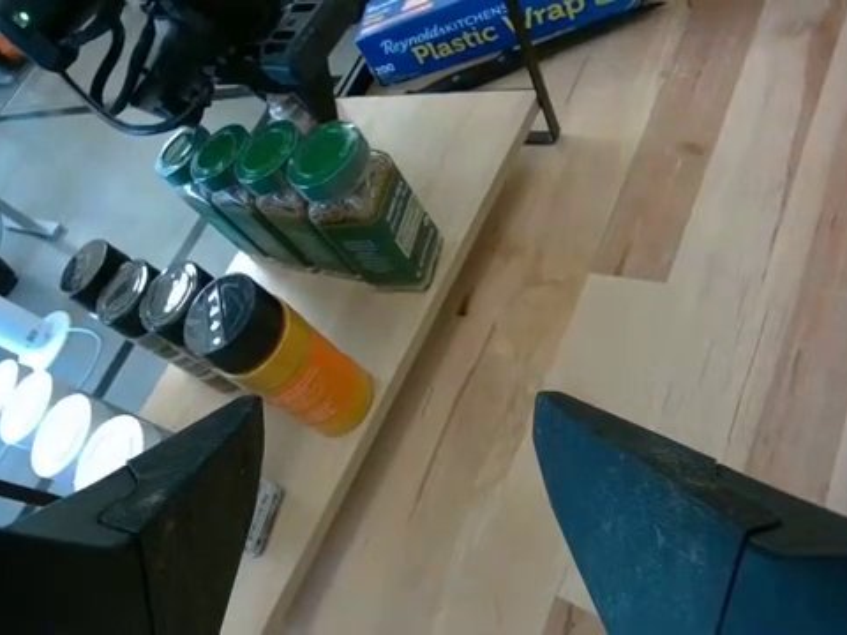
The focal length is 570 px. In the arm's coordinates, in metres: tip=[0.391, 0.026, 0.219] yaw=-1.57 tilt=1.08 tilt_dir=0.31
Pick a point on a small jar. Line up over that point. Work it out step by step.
Small jar: at (214, 161)
Spot straight below the gripper: (606, 612)
Error right in the image ≈ -0.135 m
Error up in the image ≈ 0.235 m
Image right, in the arm's axes = (cos(yaw), sin(yaw)) = (cos(-1.57), sin(-1.57)) = (0.001, -1.000)
Image up, in the arm's axes = (-sin(yaw), cos(yaw)) = (1.000, 0.001)
Move = error right * image right + error up * image up = -0.135 * (0.001, -1.000) + 0.235 * (1.000, 0.001) = (0.235, 0.135) m
Goal = tip + move = (0.391, 0.026) + (0.235, 0.135) = (0.626, 0.161) m
Distance to move = sqrt(0.235^2 + 0.135^2) = 0.271 m
Lined up before the move (within 0.02 m)? 0.271 >= 0.02, so no
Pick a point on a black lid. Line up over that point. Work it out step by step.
Black lid: at (237, 316)
Spot straight below the gripper: (606, 612)
Error right in the image ≈ -0.102 m
Error up in the image ≈ 0.106 m
Image right, in the arm's axes = (cos(yaw), sin(yaw)) = (cos(-1.57), sin(-1.57)) = (0.001, -1.000)
Image up, in the arm's axes = (-sin(yaw), cos(yaw)) = (1.000, 0.001)
Move = error right * image right + error up * image up = -0.102 * (0.001, -1.000) + 0.106 * (1.000, 0.001) = (0.106, 0.102) m
Goal = tip + move = (0.391, 0.026) + (0.106, 0.102) = (0.497, 0.128) m
Distance to move = sqrt(0.106^2 + 0.102^2) = 0.147 m
Lined up before the move (within 0.02 m)? 0.147 >= 0.02, so no
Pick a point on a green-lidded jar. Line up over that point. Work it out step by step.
Green-lidded jar: at (369, 217)
Spot straight below the gripper: (606, 612)
Error right in the image ≈ -0.050 m
Error up in the image ≈ 0.173 m
Image right, in the arm's axes = (cos(yaw), sin(yaw)) = (cos(-1.57), sin(-1.57)) = (0.001, -1.000)
Image up, in the arm's axes = (-sin(yaw), cos(yaw)) = (1.000, 0.001)
Move = error right * image right + error up * image up = -0.050 * (0.001, -1.000) + 0.173 * (1.000, 0.001) = (0.173, 0.050) m
Goal = tip + move = (0.391, 0.026) + (0.173, 0.050) = (0.564, 0.076) m
Distance to move = sqrt(0.173^2 + 0.050^2) = 0.180 m
Lined up before the move (within 0.02 m)? 0.180 >= 0.02, so no
